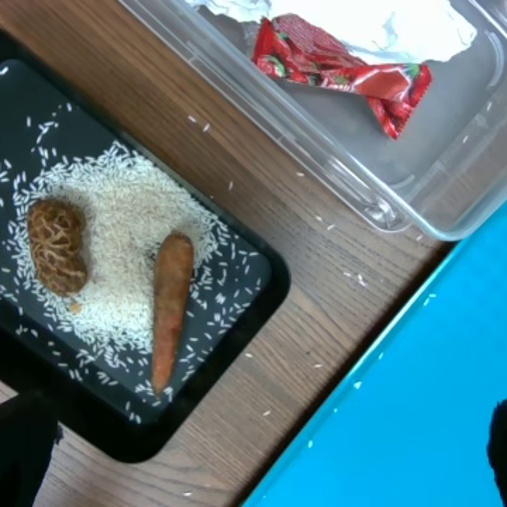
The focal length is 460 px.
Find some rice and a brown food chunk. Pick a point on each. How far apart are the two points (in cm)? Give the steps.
Rice: at (135, 204), depth ≈ 33.5 cm
Brown food chunk: at (54, 217), depth ≈ 30.8 cm
Difference across the image ≈ 4.9 cm
Depth difference = 33.5 - 30.8 = 2.7 cm
Straight-line distance = √(difference across the image² + depth difference²) = √(4.9² + 2.7²) = 5.6 cm
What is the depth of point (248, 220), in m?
0.35
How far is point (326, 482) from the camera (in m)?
0.38
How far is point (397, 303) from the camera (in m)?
0.37
